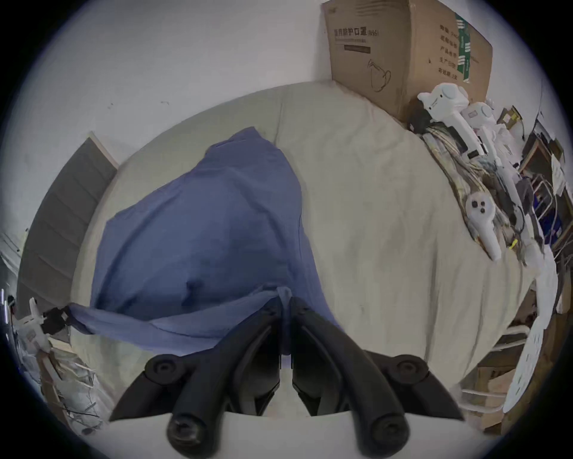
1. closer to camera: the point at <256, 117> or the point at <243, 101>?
point at <256, 117>
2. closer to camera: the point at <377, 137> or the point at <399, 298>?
point at <399, 298>
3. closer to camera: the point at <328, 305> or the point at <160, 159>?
point at <328, 305>
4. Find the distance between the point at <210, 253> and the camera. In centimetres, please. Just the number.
23.6
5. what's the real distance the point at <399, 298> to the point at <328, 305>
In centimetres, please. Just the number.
9.3
